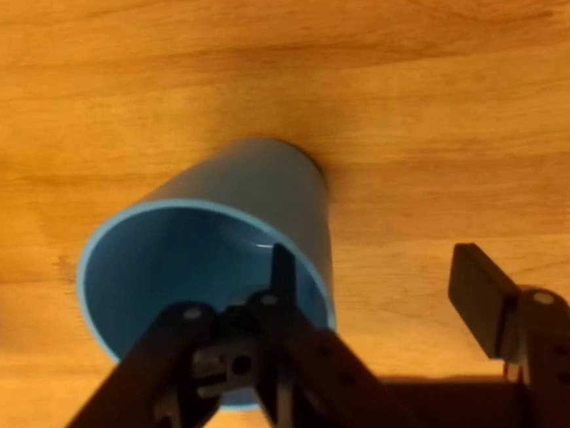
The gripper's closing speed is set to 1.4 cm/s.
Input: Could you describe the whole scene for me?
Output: A blue cup is on a warm-toned wooden surface, with its open rim facing toward the camera. Dark gripper parts come in from the bottom and right edges, and one finger overlaps the cup's opening.
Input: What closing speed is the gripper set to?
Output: 1.4 cm/s
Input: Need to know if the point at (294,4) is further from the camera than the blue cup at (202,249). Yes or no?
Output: no
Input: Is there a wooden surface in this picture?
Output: Yes, a surface with visible wood grain fills the background.
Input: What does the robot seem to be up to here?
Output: It seems to be grasping or positioning itself around a blue cup.
